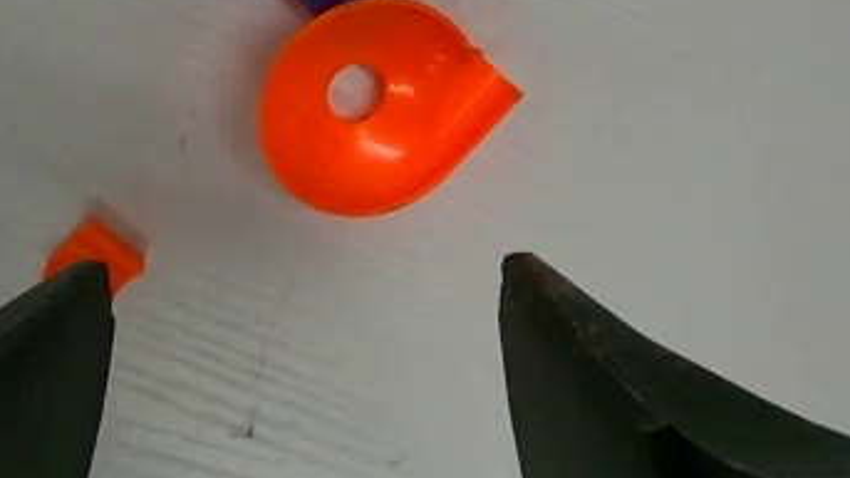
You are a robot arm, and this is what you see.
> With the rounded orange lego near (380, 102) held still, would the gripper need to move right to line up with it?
yes
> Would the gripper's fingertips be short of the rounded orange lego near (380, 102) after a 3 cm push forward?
yes
